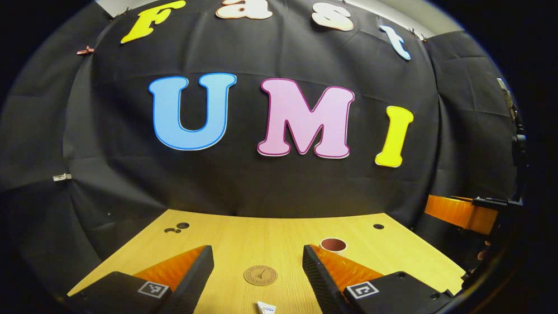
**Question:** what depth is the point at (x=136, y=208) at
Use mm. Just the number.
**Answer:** 591

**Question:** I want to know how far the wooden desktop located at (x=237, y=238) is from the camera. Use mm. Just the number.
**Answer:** 544

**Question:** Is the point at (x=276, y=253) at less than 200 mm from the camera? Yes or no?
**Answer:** no

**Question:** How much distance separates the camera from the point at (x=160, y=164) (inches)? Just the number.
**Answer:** 23.9

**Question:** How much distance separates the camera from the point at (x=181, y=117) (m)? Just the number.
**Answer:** 0.571

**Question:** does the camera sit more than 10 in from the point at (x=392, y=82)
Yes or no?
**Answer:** yes

